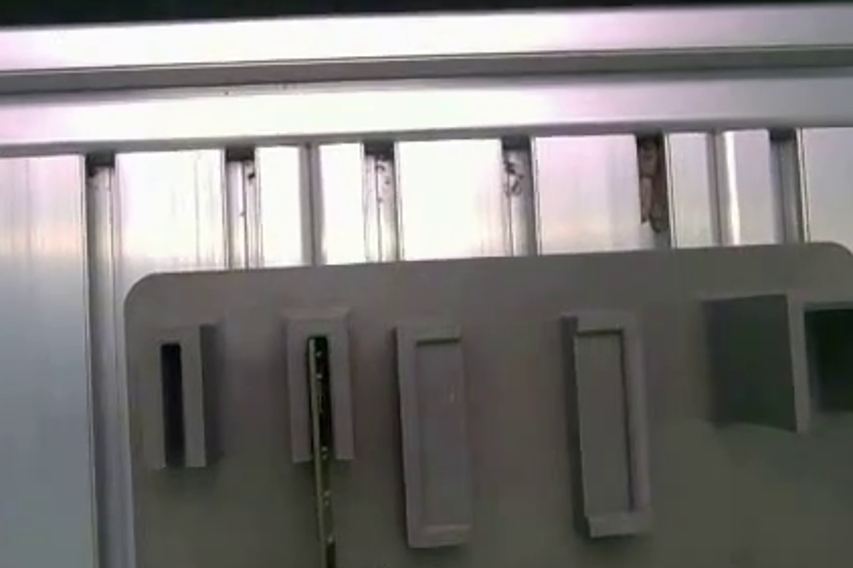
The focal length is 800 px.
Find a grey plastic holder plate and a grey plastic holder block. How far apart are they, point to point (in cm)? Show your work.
Grey plastic holder plate: pixel (756, 550), depth ≈ 22.1 cm
Grey plastic holder block: pixel (429, 348), depth ≈ 21.2 cm
Gap in the image plane ≈ 10.8 cm
Depth gap = 22.1 − 21.2 = 0.9 cm
Distance = √(gap in the image plane² + depth gap²) = √(10.8² + 0.9²) = 10.8 cm
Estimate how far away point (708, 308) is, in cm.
22.2
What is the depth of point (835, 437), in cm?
22.4
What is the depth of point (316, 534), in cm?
21.7
